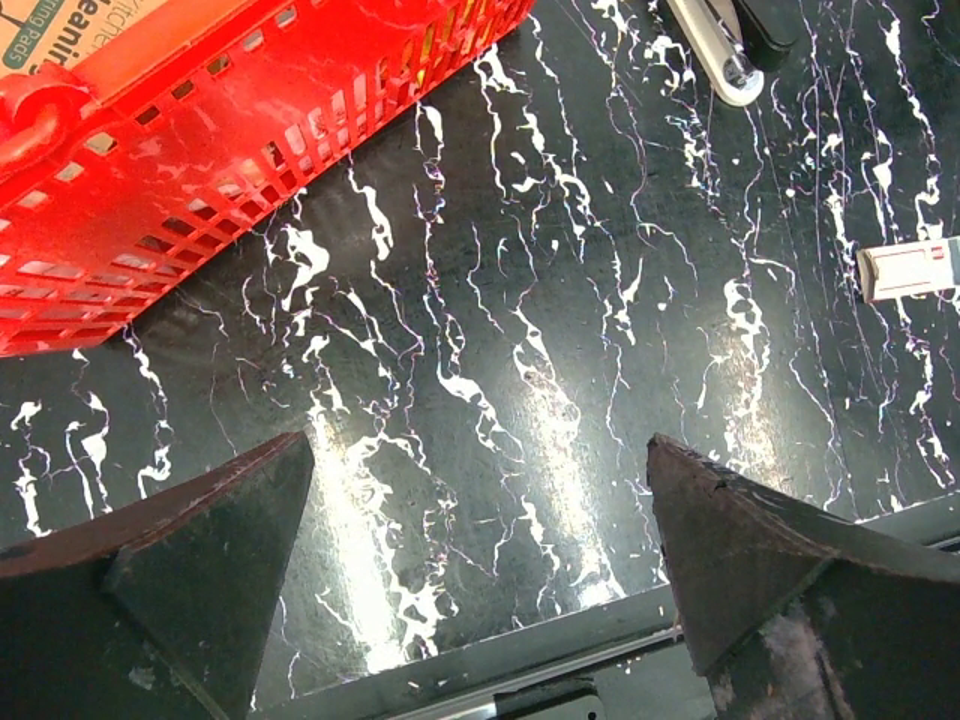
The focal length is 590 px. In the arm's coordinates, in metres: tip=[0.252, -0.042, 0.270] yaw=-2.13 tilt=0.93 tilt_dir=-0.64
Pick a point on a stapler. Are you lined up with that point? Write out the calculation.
Stapler: pixel (761, 29)
Going straight down, the gripper lands at: (437, 414)
Error right in the picture: about 0.205 m
Error up in the picture: about 0.257 m
Picture right, in the arm's axes = (cos(yaw), sin(yaw)) = (cos(-2.13), sin(-2.13)) = (-0.531, -0.848)
Picture up, in the arm's axes = (-sin(yaw), cos(yaw)) = (0.848, -0.531)
Move = error right * picture right + error up * picture up = 0.205 * (-0.531, -0.848) + 0.257 * (0.848, -0.531) = (0.109, -0.310) m
New position = tip + move = (0.252, -0.042) + (0.109, -0.310) = (0.361, -0.352) m
Length of the move = sqrt(0.109^2 + (-0.310)^2) = 0.329 m
Lined up (within 0.02 m)? 0.329 >= 0.02, so no
